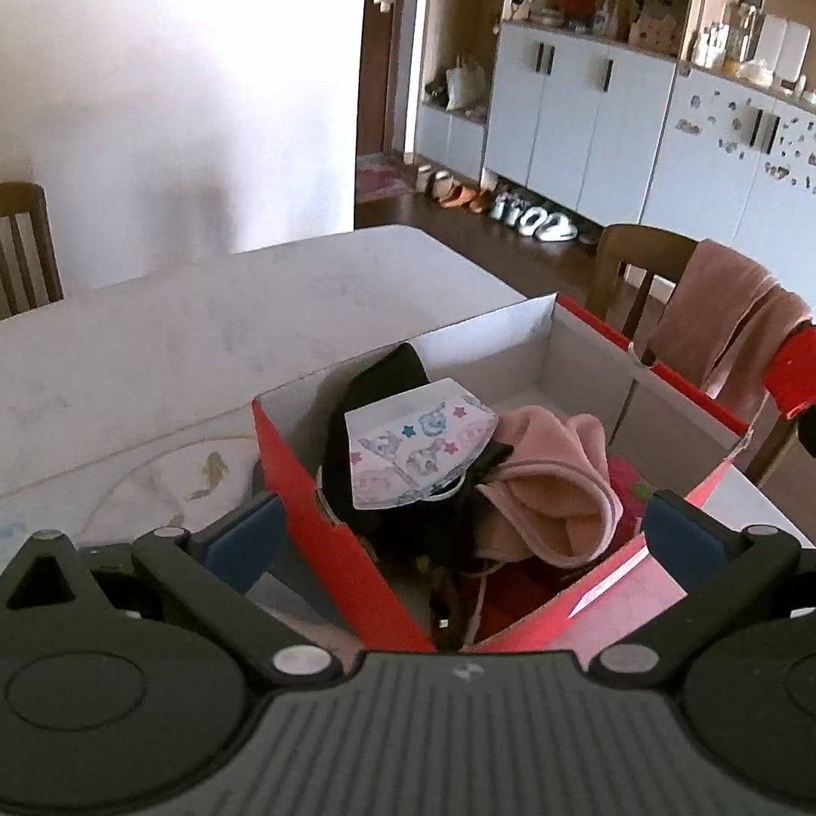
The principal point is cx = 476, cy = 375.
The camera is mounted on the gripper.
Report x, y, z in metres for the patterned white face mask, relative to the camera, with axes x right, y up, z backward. (-0.030, -0.055, -0.355)
